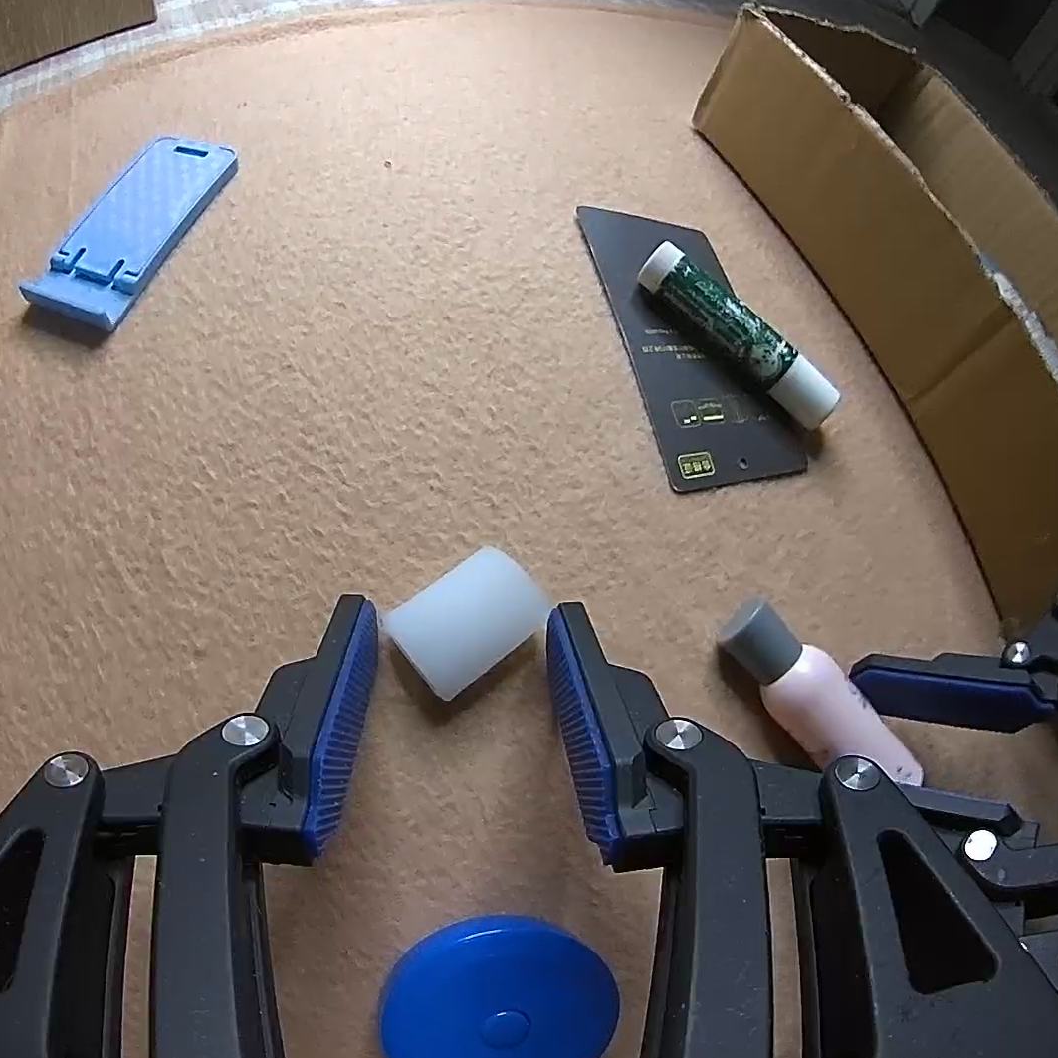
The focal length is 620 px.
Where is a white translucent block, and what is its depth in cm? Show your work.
Location: (466, 632)
Edges: (410, 663), (530, 575)
Span in the image = √((530 - 410)² + (663 - 575)²) = 149 px
Real span ≈ 3.1 cm
Depth = focal length · real span / span in the image = 620 · 3.1 / 149 = 12.9 cm
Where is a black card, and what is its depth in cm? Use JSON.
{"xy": [718, 433], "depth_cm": 16.5}
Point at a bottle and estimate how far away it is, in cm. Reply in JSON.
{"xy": [827, 697], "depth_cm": 11.7}
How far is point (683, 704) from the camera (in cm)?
13.3
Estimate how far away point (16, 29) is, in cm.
19.4
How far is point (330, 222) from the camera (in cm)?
17.8
